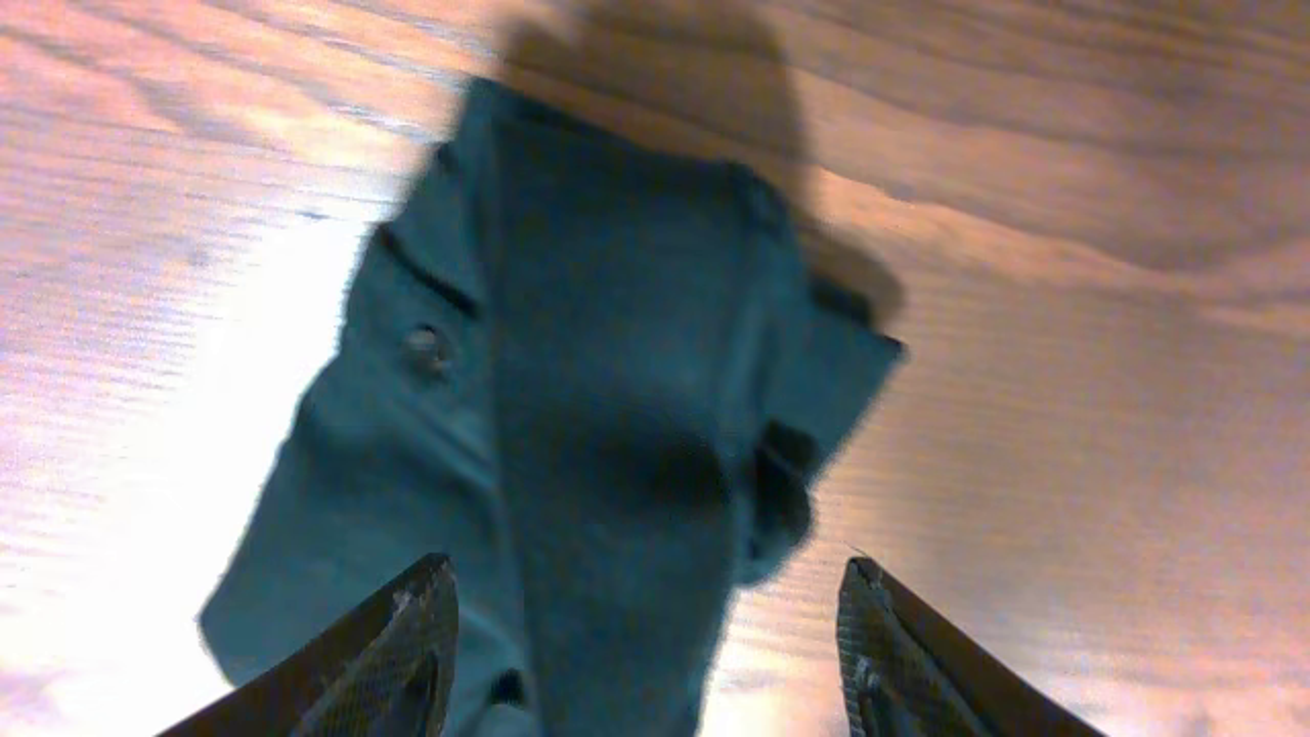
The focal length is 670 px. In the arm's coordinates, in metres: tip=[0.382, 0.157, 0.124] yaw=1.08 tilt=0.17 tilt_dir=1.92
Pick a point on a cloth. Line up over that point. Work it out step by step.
Cloth: pixel (594, 389)
Going straight down, the gripper lands at: (618, 425)
Offset right in the image ~ -0.006 m
Offset up in the image ~ 0.008 m
Image right, in the arm's axes = (cos(yaw), sin(yaw)) = (cos(1.08), sin(1.08)) = (0.471, 0.882)
Image up, in the arm's axes = (-sin(yaw), cos(yaw)) = (-0.882, 0.471)
Move = offset right * image right + offset up * image up = -0.006 * (0.471, 0.882) + 0.008 * (-0.882, 0.471) = (-0.010, -0.002) m
Target = tip + move = (0.382, 0.157) + (-0.010, -0.002) = (0.372, 0.155) m
Distance to move = sqrt((-0.010)**2 + (-0.002)**2) = 0.010 m
Lined up before the move (within 0.02 m)? 0.010 < 0.02, so yes
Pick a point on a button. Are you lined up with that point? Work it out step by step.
Button: pixel (430, 349)
Going straight down, the gripper lands at: (618, 425)
Offset right in the image ~ -0.046 m
Offset up in the image ~ 0.015 m
Image right, in the arm's axes = (cos(yaw), sin(yaw)) = (cos(1.08), sin(1.08)) = (0.471, 0.882)
Image up, in the arm's axes = (-sin(yaw), cos(yaw)) = (-0.882, 0.471)
Move = offset right * image right + offset up * image up = -0.046 * (0.471, 0.882) + 0.015 * (-0.882, 0.471) = (-0.035, -0.034) m
Target = tip + move = (0.382, 0.157) + (-0.035, -0.034) = (0.347, 0.123) m
Distance to move = sqrt((-0.035)**2 + (-0.034)**2) = 0.049 m
Lined up (within 0.02 m)? 0.049 >= 0.02, so no
